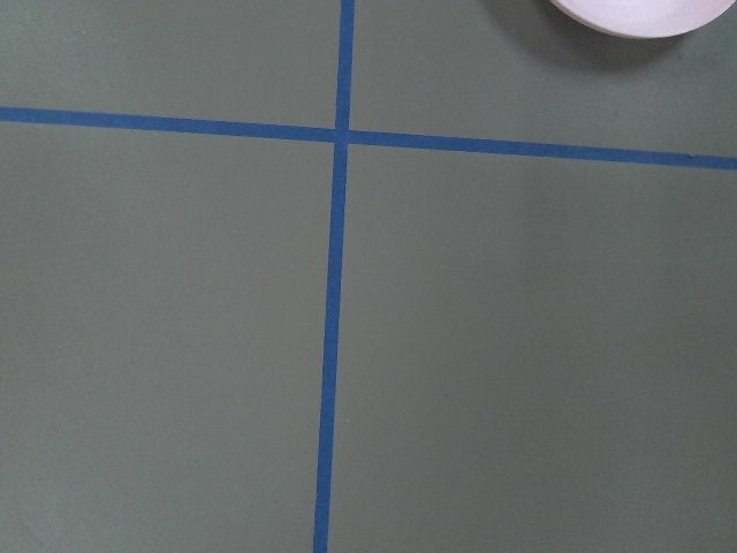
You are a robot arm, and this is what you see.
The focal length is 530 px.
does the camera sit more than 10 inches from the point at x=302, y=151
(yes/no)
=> yes
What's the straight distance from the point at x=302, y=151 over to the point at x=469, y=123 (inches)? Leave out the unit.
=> 4.9
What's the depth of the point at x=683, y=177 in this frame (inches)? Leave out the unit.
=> 16.1
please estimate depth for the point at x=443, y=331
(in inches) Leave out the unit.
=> 15.3
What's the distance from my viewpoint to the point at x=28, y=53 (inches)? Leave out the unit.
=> 14.5
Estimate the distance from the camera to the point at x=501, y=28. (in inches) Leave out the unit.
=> 15.7
